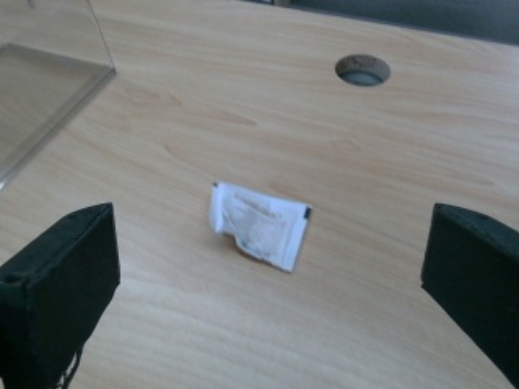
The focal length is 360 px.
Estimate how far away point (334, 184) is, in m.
0.25
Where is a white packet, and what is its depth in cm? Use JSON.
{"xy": [261, 218], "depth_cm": 23.2}
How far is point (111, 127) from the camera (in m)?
0.30
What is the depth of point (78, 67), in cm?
35.2
